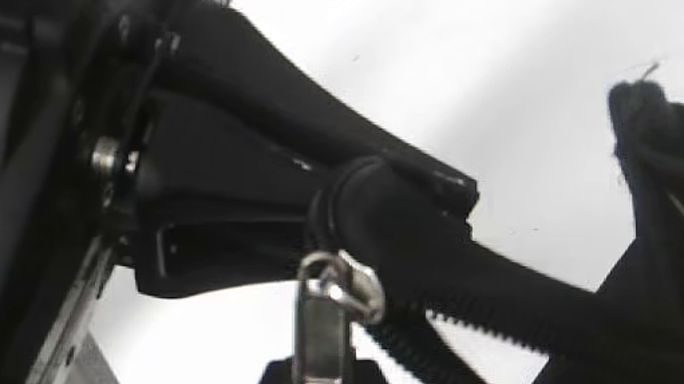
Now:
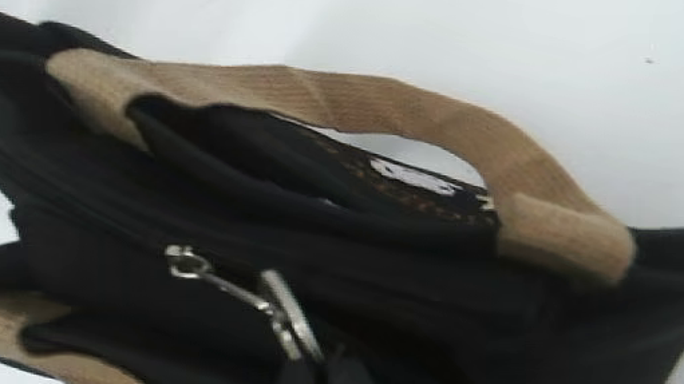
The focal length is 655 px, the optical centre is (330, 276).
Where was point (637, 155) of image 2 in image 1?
out of view
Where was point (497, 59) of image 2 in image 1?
out of view
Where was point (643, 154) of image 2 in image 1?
out of view
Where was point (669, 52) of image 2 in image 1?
out of view
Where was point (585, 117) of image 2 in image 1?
out of view
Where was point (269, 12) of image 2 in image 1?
out of view
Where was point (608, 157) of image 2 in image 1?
out of view
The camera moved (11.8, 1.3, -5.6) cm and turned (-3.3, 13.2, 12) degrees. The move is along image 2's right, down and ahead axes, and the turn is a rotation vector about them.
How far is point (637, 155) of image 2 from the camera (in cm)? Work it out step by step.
Same point in image 1: out of view, so can't triangulate
Depth by eye ≈ 30.2 cm
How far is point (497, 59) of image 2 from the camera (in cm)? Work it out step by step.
Same point in image 1: out of view, so can't triangulate
Depth by eye ≈ 32.3 cm
